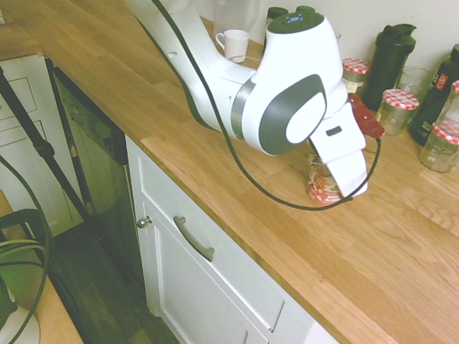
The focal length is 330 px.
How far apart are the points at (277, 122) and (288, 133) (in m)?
0.03
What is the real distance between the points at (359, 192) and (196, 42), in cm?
30.5
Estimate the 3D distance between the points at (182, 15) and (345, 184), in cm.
30.5
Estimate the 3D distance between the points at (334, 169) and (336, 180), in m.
0.02
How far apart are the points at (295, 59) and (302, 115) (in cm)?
6.4
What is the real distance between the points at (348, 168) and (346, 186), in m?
0.03
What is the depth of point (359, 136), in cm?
43.8
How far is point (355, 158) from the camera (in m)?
0.45
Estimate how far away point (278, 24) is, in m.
0.39
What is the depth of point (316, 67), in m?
0.39
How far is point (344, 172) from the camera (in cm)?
45.4
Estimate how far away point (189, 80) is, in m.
0.43
